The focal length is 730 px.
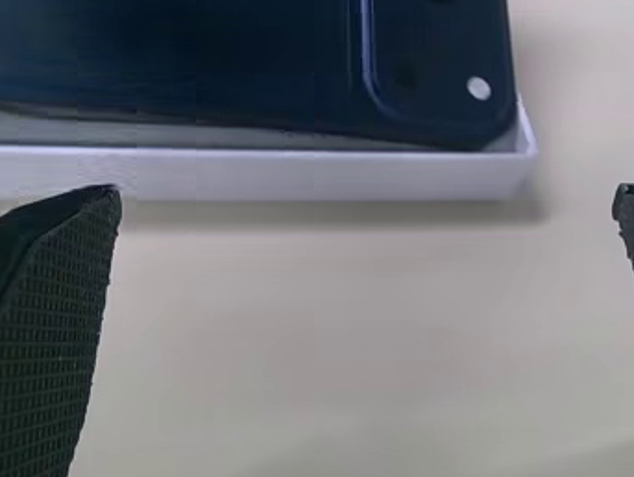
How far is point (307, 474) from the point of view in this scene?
160 millimetres

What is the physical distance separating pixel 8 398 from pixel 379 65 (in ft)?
0.436

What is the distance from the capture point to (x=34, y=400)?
0.072 meters

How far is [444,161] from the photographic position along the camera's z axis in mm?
185

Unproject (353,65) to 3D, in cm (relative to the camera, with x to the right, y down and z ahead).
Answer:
(0.9, -4.2, 17.6)

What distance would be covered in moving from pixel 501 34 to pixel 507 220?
5.2cm

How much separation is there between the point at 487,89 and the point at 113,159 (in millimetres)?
96

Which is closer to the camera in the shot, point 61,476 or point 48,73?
point 61,476

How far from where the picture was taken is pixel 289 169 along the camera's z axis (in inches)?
7.00

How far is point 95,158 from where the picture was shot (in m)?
0.160

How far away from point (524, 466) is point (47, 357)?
0.127 metres

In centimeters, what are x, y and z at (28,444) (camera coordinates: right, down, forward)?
(-2.7, 1.9, 7.1)

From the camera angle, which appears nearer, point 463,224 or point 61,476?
point 61,476

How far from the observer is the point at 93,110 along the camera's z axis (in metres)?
0.153

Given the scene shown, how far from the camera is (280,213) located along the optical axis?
7.51 inches

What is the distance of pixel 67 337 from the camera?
0.080 metres

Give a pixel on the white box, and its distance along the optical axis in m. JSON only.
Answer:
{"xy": [148, 167], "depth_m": 0.166}
